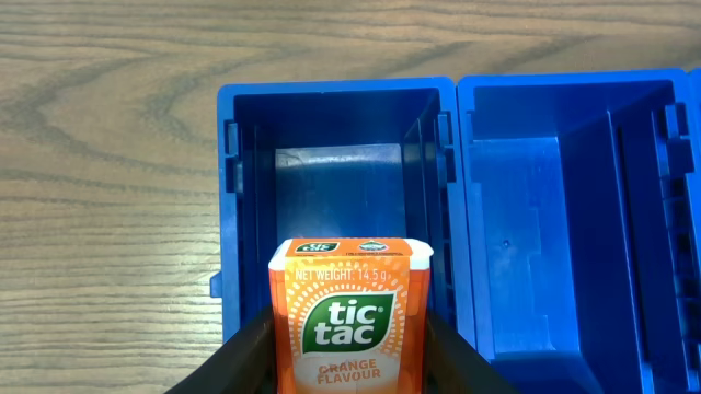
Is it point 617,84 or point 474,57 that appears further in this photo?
point 474,57

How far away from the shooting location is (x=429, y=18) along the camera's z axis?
234 mm

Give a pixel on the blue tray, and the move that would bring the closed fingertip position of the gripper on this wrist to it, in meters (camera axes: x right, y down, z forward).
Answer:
[460,164], offset (0.046, -0.049, 0.044)

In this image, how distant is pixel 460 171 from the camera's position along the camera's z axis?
14.0cm

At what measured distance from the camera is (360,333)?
79 millimetres

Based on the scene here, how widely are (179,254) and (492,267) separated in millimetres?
191

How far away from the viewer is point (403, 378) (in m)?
0.082

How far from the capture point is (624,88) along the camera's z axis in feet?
0.499

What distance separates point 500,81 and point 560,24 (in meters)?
0.136

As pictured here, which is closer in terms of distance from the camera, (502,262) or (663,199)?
(663,199)

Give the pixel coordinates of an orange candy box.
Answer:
(353, 312)

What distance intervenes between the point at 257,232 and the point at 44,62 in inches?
7.64

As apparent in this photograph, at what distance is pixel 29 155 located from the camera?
22.2 cm

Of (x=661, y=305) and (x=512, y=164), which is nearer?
(x=661, y=305)

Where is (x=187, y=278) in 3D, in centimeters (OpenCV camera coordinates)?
(-9.4, 4.9, 21.5)

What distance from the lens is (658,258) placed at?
6.20 inches

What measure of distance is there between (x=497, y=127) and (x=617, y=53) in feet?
0.379

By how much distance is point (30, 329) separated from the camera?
211 mm

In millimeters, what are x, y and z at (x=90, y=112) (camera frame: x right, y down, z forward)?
(-161, -55, 225)
